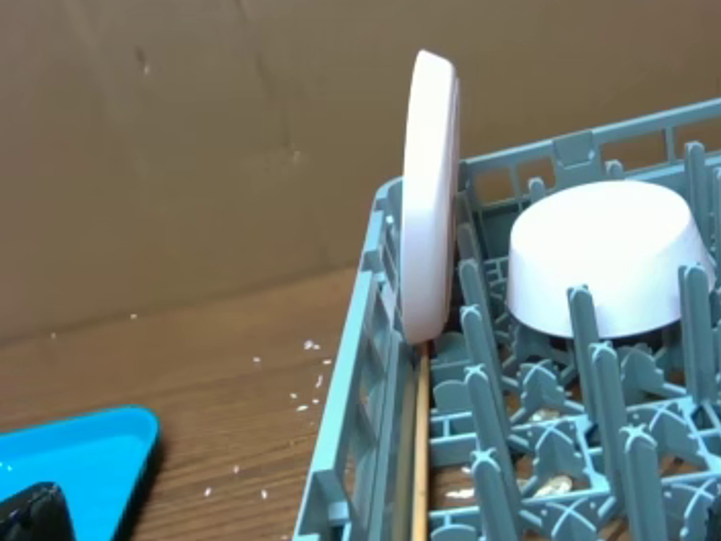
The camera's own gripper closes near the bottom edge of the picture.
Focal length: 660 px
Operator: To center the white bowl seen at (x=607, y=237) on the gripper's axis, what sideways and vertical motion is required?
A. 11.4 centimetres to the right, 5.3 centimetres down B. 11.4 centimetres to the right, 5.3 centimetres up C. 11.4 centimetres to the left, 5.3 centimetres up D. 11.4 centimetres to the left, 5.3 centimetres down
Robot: A.
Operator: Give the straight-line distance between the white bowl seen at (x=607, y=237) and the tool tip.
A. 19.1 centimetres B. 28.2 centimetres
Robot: B.
